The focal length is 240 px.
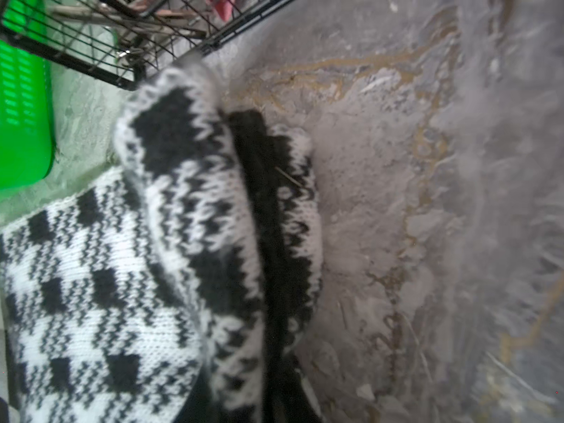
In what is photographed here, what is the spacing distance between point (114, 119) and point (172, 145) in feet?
0.491

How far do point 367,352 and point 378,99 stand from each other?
0.297 ft

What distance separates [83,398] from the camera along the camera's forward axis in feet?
0.395

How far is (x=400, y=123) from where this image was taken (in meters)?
0.091

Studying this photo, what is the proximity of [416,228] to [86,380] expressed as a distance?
18.0 centimetres

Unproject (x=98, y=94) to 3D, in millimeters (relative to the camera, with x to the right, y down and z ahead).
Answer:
(-148, -88, 171)

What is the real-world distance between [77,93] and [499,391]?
0.306 meters

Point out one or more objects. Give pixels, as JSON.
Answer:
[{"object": "scarf", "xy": [180, 204]}]

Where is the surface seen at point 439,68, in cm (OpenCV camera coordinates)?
(5.1, -4.4, 8.7)

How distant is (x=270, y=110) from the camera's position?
0.365ft

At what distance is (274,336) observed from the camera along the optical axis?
0.229ft

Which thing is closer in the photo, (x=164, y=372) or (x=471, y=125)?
(x=471, y=125)

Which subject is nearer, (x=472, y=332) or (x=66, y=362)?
(x=472, y=332)

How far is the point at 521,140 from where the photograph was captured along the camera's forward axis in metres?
0.080

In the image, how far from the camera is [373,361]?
0.320 ft

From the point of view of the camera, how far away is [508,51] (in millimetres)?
80

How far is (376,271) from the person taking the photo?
0.096 m

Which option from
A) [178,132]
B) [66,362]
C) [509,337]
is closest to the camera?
[178,132]
